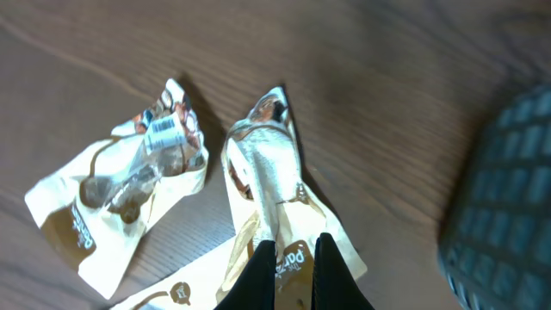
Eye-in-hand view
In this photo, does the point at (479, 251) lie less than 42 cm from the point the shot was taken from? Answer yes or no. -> Yes.
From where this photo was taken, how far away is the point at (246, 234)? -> 29 cm.
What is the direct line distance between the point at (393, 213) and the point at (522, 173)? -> 12 cm.
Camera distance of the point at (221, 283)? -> 31 cm.
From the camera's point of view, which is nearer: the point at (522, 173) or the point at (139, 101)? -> The point at (522, 173).
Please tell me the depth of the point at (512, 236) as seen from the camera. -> 19 cm.
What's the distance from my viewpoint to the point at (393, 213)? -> 31 cm.
